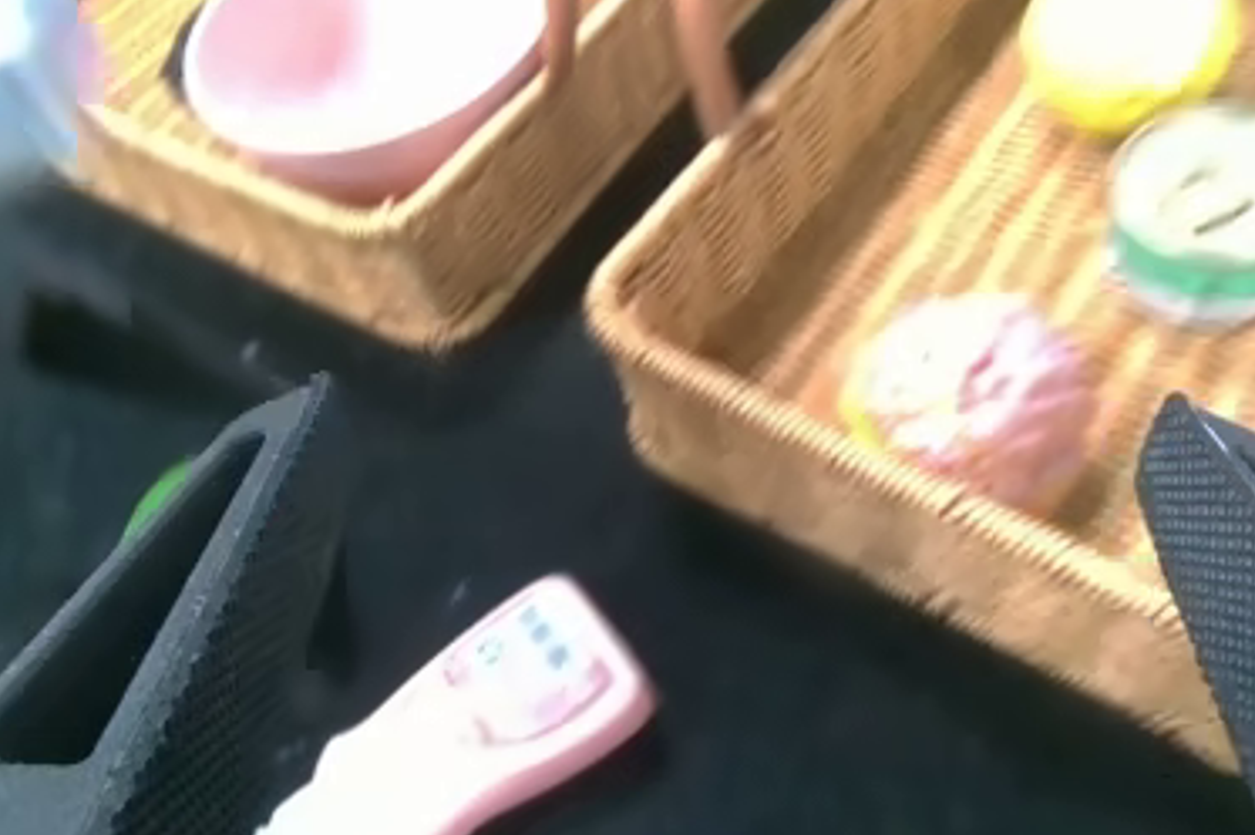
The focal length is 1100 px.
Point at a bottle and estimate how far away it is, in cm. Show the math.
Position in the image: (462, 728)
Edge pixels: (397, 690), (494, 819)
Size in pixels = √((494 − 397)² + (819 − 690)²) = 161 px
Real size ≈ 4.7 cm
Depth = focal length × real size / size in pixels = 1100 × 4.7 / 161 = 32.1 cm
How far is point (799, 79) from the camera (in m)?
0.374
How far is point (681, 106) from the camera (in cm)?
47.4
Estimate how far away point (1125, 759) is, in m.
0.294
